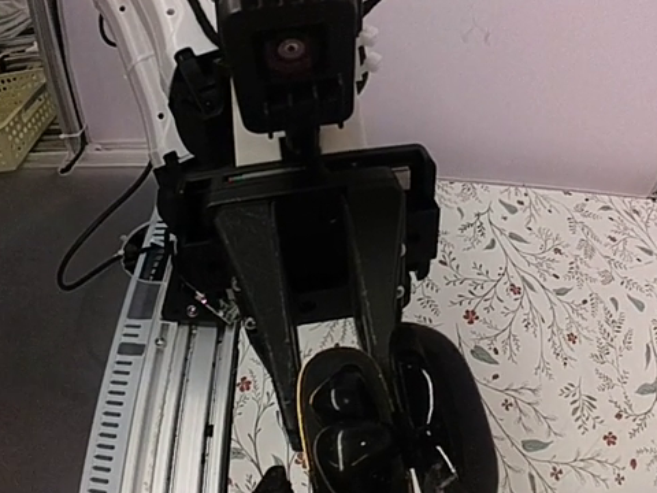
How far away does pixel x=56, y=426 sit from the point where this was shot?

37.2 centimeters

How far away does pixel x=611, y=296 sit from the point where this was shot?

52.4 centimeters

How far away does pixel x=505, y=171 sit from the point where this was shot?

71.5 centimeters

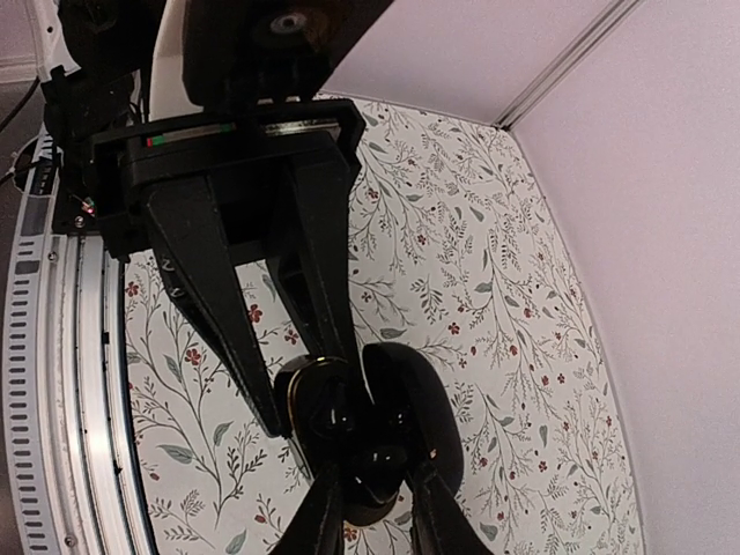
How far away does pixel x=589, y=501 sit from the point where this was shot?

47.2 centimeters

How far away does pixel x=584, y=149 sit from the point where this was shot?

65.1 centimeters

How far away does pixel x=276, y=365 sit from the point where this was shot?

37.9 centimeters

